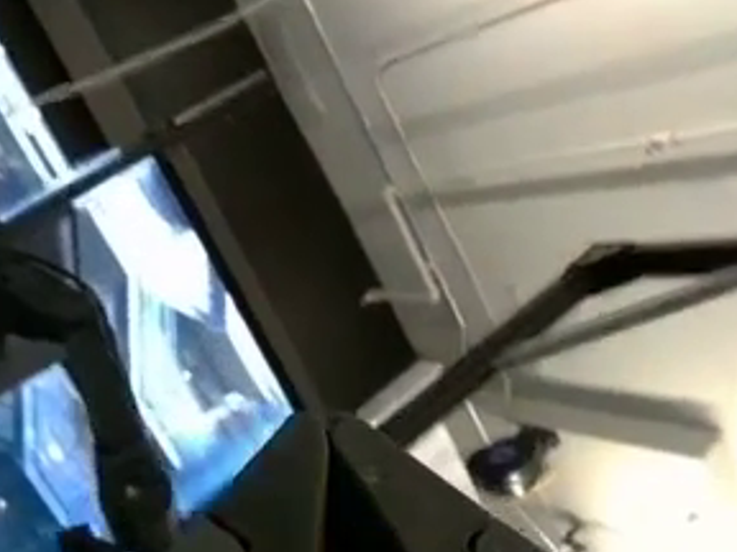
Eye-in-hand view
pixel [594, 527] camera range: 3801 mm
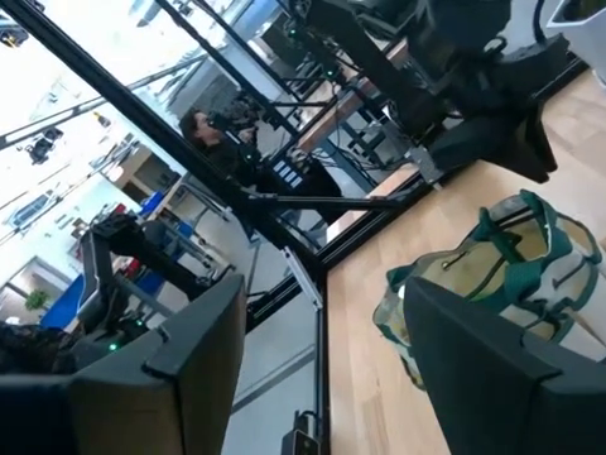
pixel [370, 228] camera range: 851 mm
